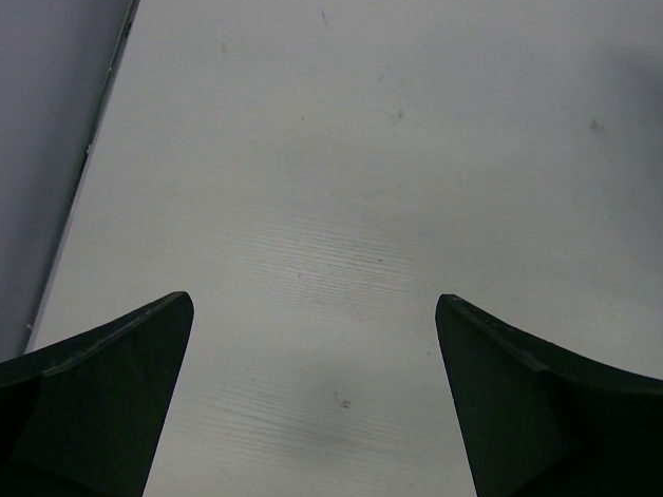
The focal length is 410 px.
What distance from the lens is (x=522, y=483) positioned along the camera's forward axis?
0.275 ft

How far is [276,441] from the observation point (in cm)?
34.9

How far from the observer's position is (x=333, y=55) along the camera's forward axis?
41.3 centimetres

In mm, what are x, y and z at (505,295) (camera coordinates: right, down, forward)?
(155, 43, 368)

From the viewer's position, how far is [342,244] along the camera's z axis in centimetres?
37.8

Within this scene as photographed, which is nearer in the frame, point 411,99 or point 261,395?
point 261,395

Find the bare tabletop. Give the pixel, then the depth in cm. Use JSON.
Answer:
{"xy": [344, 152], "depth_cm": 39.4}

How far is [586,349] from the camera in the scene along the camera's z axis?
360 mm

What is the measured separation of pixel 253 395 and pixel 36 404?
11.95 inches

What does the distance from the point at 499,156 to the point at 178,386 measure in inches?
14.24

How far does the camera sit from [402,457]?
0.347m

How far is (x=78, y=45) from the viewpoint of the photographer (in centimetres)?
40.7

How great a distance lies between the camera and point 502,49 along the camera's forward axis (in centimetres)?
40.8

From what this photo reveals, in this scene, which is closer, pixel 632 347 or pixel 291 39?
pixel 632 347

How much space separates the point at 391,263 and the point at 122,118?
29.7cm

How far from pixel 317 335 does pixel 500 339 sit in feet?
0.913

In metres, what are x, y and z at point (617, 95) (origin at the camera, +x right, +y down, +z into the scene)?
(0.280, -0.150, 0.403)

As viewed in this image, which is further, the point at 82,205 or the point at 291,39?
the point at 291,39
